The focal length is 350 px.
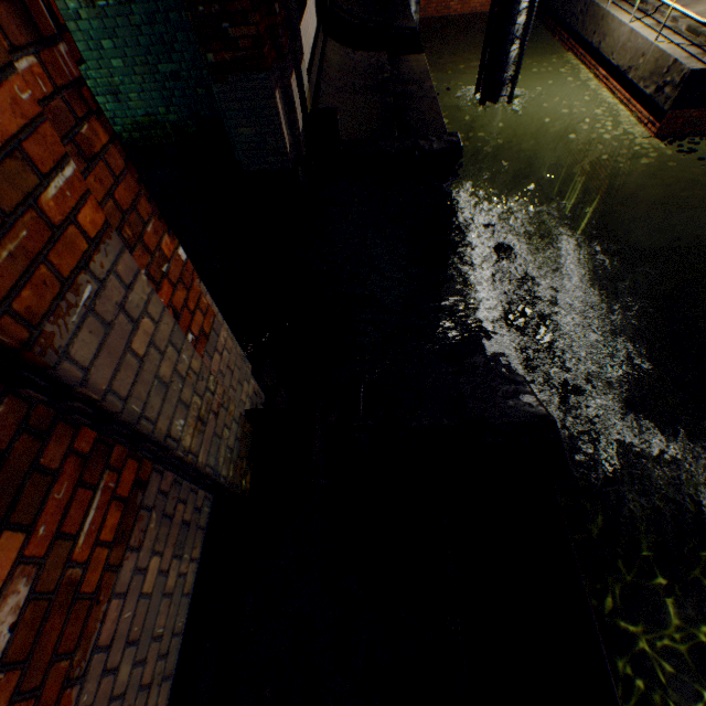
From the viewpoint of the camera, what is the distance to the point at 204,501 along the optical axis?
2.01 metres

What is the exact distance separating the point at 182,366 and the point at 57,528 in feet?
2.14

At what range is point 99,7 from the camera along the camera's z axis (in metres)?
4.00

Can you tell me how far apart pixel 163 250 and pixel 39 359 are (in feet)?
2.73

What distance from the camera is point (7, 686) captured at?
93cm

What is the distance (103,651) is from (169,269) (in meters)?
1.46

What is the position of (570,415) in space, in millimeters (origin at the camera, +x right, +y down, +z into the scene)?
(5227, 1495, 8469)

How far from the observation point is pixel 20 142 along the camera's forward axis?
79 cm

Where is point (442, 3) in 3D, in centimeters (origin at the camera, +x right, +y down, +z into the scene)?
(333, -1294, 1308)

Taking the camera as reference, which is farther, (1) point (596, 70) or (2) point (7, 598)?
(1) point (596, 70)

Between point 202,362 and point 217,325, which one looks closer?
point 202,362

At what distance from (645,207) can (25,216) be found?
11.9 meters

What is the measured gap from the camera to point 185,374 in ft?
4.93

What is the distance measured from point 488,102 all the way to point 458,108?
8232mm

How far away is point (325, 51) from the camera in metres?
7.13

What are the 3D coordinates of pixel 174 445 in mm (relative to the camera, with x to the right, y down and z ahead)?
(-709, 367, 1405)

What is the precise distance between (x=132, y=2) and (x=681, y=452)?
12.2 metres

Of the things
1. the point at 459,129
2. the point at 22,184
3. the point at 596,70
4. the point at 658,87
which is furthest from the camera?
the point at 459,129

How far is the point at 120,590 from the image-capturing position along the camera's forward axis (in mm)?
1348

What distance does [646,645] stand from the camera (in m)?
6.04

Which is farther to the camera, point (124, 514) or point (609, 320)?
point (609, 320)

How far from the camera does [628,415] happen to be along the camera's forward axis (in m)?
8.40

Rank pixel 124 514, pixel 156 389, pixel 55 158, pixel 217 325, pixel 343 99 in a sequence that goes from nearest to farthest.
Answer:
pixel 55 158 → pixel 156 389 → pixel 124 514 → pixel 217 325 → pixel 343 99
